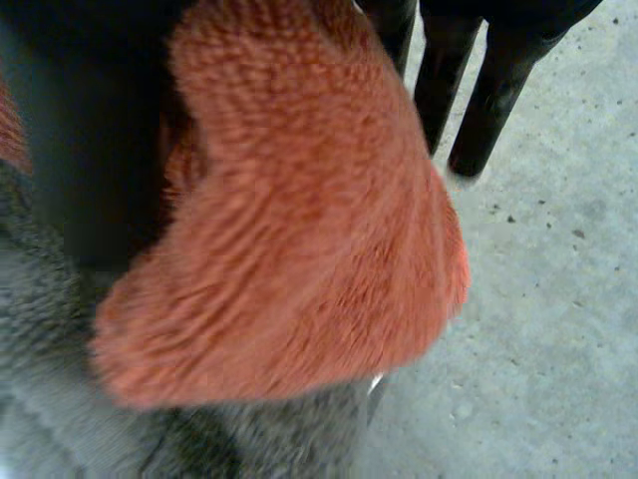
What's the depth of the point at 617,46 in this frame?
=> 46 cm.
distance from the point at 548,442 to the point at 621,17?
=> 50 cm.
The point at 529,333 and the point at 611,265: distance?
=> 12 cm.
